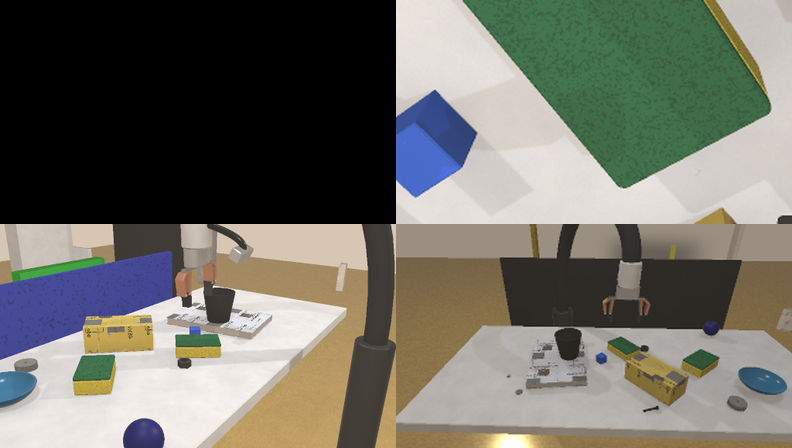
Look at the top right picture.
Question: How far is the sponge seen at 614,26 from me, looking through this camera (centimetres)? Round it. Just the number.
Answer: 20

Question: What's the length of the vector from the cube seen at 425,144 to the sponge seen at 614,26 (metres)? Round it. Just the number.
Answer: 0.09

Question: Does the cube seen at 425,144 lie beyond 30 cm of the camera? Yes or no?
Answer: no

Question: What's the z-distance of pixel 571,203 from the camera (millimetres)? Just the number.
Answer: 287

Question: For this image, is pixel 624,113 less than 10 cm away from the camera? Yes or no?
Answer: no

